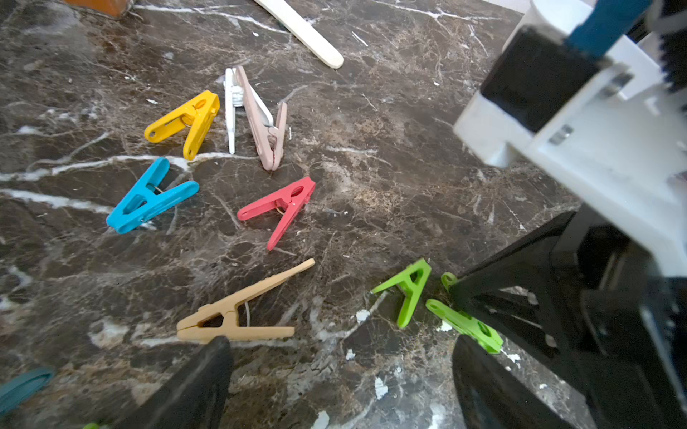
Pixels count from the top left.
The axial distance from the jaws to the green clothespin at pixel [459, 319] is five centimetres.
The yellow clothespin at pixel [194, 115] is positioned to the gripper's left.
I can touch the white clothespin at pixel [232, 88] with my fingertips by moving eight centimetres to the left, eight centimetres up and fifteen centimetres forward.
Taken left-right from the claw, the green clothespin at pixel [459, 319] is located eight centimetres to the right.
